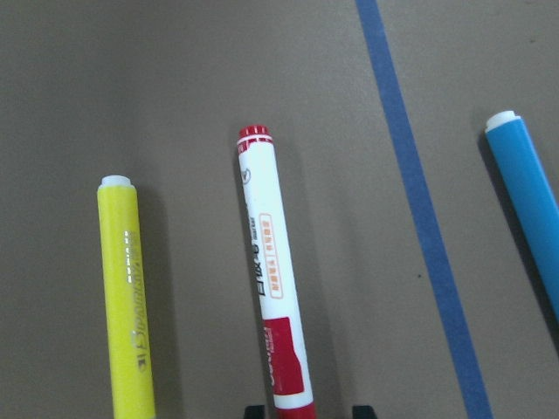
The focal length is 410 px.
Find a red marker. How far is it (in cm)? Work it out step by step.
Position in the image: (290, 377)
Edges: (256, 276), (291, 270)
Size in the image = sqrt((291 - 256)^2 + (276 - 270)^2) = 36 px
Real size: about 1.4 cm
Distance from the camera = focal length * real size / size in the image = 410 * 1.4 / 36 = 15.9 cm
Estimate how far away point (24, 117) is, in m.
0.188
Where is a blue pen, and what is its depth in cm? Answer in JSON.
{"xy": [530, 192], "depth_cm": 16.5}
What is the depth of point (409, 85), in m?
0.188
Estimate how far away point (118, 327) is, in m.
0.158
